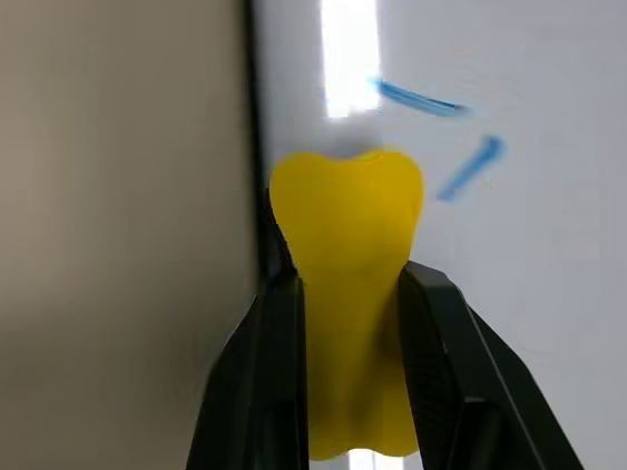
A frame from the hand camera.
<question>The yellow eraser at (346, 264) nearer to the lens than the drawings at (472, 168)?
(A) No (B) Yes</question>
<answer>(B) Yes</answer>
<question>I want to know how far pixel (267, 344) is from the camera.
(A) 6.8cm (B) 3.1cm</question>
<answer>(A) 6.8cm</answer>
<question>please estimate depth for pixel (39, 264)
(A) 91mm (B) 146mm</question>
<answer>(A) 91mm</answer>
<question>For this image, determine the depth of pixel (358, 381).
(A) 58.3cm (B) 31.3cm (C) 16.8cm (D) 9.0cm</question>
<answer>(D) 9.0cm</answer>
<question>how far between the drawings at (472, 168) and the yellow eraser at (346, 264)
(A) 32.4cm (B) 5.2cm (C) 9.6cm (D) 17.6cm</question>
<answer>(B) 5.2cm</answer>
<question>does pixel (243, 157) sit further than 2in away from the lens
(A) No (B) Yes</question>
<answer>(B) Yes</answer>
